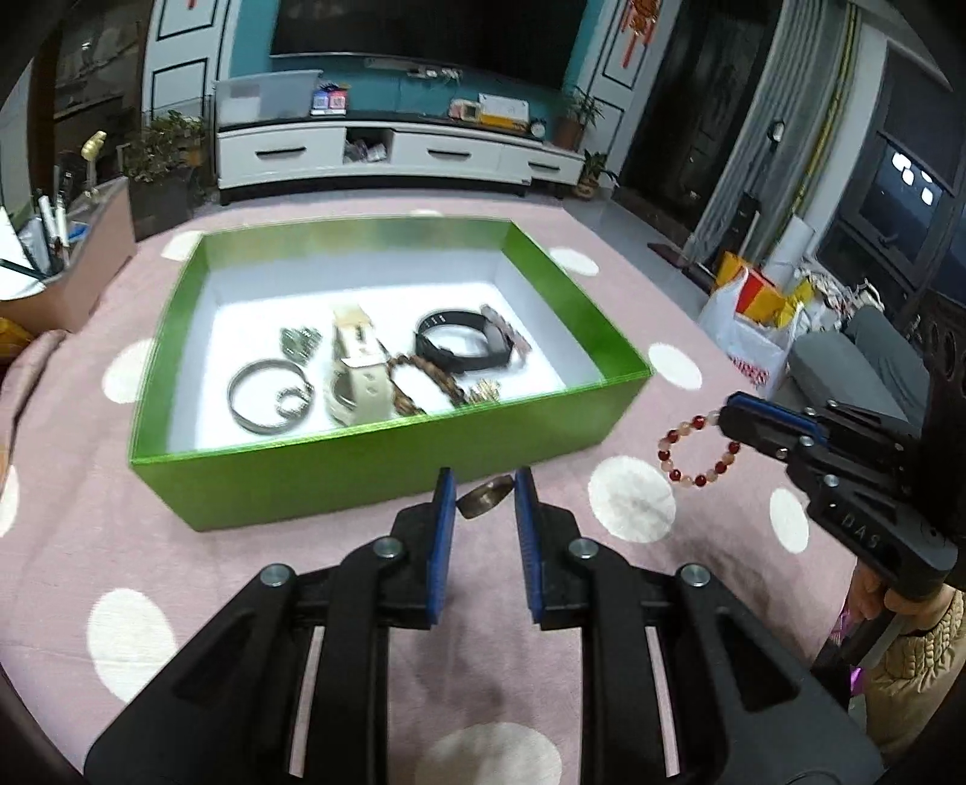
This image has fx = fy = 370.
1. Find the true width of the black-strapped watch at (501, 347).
7 cm
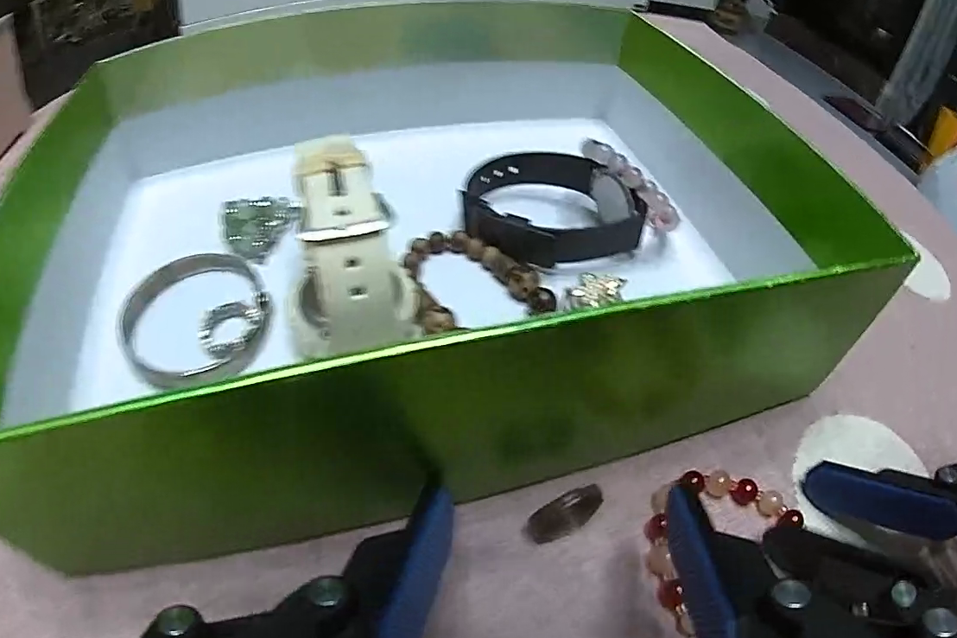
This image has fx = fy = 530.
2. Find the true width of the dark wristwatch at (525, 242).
7 cm
